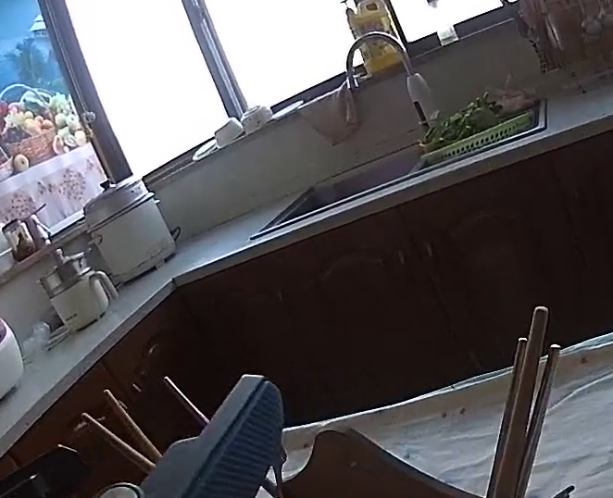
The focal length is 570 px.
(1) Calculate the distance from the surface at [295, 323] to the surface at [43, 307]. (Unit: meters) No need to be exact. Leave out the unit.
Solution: 0.9
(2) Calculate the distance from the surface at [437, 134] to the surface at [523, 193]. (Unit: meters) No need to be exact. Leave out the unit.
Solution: 0.3
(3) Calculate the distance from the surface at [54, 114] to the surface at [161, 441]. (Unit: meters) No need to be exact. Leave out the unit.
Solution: 1.5
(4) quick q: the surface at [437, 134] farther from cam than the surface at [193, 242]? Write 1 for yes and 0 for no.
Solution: 0
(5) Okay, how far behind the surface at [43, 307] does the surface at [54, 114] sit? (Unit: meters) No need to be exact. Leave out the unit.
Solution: 0.5
